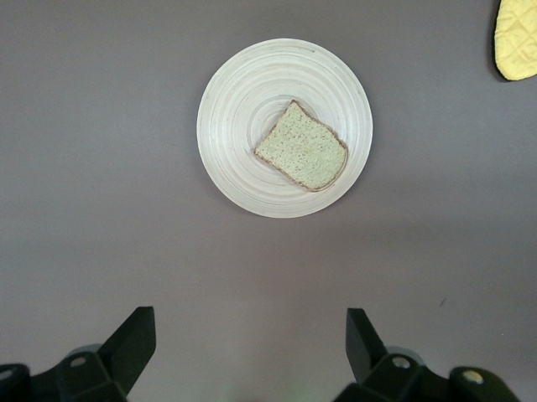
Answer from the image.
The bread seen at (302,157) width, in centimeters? About 14.0 cm.
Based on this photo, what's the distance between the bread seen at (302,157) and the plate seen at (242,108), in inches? Looks like 5.4 in.
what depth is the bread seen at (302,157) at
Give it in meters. Roughly 0.568 m.
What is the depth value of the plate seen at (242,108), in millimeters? Roughly 576 mm from the viewpoint.
